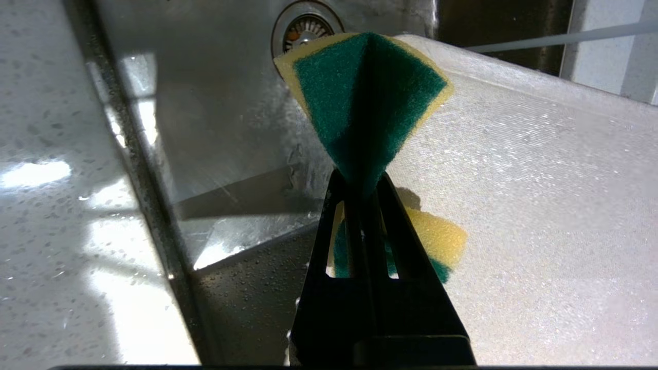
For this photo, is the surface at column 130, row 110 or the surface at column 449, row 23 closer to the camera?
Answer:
The surface at column 130, row 110
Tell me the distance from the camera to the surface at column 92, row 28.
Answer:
0.340 m
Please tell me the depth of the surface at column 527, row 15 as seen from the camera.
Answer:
0.457 m
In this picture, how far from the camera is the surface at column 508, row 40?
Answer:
0.485 m
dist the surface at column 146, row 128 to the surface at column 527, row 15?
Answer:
0.518 m
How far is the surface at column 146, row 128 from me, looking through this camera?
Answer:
0.384 m
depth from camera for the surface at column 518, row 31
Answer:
0.472 m
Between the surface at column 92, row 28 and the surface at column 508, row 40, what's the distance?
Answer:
0.527 m
